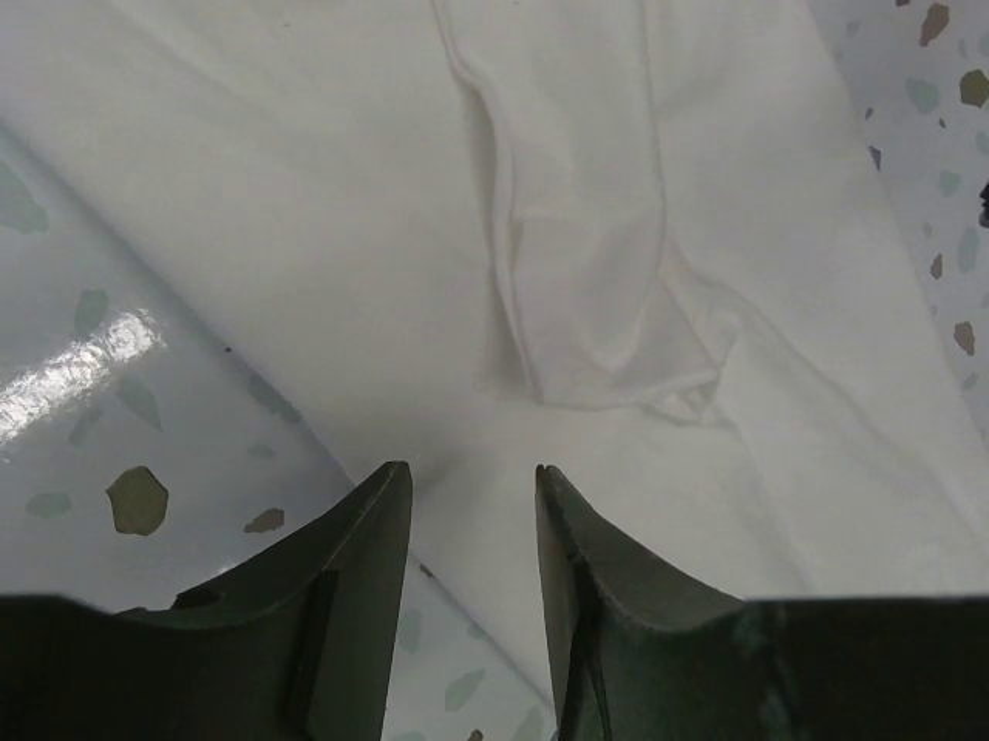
1. Along the line the hand is pointing, how far ahead of the fingertips does the white cloth seen at column 289, row 153 lie in mm? Roughly is fine.
Approx. 73 millimetres.
2. What's the left-right separation from the fingertips to the white cloth seen at column 289, row 153 in mm? Roughly is fine.
49 millimetres to the left.
